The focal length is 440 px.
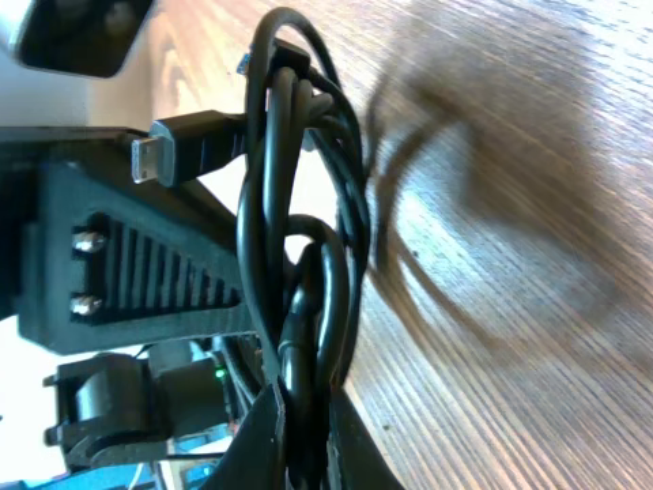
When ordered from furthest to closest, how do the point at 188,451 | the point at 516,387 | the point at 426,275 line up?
the point at 188,451 → the point at 426,275 → the point at 516,387

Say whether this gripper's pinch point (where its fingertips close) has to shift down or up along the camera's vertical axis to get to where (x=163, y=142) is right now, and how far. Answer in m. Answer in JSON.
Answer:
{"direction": "up", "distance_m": 0.062}

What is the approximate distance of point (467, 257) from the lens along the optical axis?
0.162 m

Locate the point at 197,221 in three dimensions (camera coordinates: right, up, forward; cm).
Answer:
(-3.7, 0.7, 12.5)

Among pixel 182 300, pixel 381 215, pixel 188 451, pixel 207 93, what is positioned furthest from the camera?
pixel 207 93

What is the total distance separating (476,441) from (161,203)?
145 millimetres

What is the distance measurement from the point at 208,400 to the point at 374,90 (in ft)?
0.964

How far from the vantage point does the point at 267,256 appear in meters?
0.105

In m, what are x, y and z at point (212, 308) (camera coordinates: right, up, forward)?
(-0.034, -0.019, 0.131)

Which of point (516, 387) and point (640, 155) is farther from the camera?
point (516, 387)

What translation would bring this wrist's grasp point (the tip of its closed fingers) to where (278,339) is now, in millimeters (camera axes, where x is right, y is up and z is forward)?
(-7, 13, 8)

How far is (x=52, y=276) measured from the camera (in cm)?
12.4

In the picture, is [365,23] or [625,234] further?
[365,23]

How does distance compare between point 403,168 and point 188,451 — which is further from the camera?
point 188,451

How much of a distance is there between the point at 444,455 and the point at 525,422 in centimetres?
5.3

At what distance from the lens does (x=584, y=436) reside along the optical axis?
0.132 m

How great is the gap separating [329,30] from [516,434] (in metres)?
0.194

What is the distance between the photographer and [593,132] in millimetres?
117

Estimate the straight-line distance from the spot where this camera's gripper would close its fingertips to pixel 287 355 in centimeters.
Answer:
1.3

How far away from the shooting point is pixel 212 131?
0.406 ft

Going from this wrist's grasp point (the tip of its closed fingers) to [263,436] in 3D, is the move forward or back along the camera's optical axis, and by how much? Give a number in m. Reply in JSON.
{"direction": "back", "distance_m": 0.027}

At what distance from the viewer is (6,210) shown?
0.369 ft

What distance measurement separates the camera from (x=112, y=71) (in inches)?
5.49

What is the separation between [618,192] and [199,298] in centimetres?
11.7

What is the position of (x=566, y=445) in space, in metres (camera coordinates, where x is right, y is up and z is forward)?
(0.074, -0.062, 0.138)

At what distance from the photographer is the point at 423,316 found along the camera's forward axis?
7.45 inches

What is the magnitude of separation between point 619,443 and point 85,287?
15.6 centimetres
